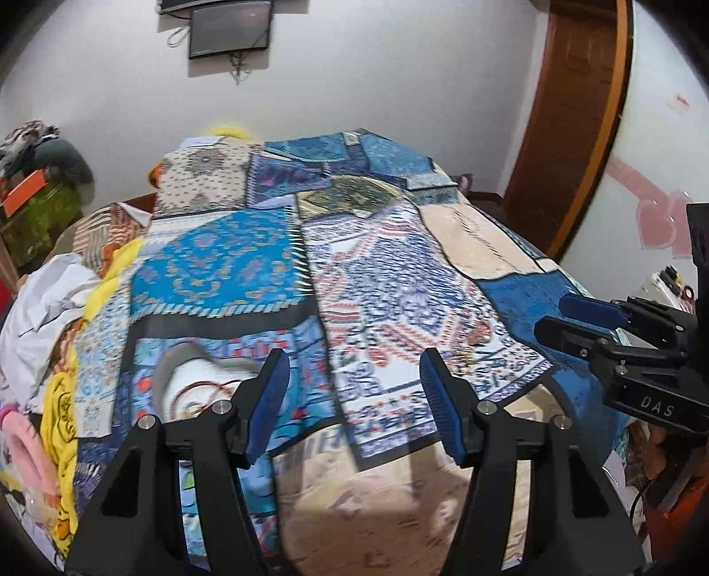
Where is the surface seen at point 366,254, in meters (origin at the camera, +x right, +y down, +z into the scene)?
(0.013, -0.036, 0.310)

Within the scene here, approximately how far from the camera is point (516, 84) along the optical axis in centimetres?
135.7

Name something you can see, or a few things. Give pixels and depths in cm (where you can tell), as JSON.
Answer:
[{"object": "dark screen", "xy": [229, 28]}, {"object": "blue patchwork quilt", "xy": [248, 257], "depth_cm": 31.0}]

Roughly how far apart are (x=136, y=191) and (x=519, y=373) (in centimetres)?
179.3

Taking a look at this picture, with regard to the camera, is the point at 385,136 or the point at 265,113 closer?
the point at 265,113

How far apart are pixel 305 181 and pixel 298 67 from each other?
94.7cm

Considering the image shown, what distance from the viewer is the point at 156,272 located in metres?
0.259

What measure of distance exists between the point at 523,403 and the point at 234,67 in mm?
1568

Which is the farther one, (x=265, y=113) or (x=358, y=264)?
(x=265, y=113)

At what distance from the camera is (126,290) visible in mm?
241

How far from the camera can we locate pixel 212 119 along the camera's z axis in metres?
1.077

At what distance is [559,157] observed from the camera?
4.343ft

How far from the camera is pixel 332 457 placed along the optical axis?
0.136 m

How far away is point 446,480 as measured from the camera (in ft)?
0.397

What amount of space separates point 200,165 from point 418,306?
577 mm

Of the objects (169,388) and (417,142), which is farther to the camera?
(417,142)

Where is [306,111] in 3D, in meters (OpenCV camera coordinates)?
(-0.264, -0.939, 1.237)

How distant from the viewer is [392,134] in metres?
1.489
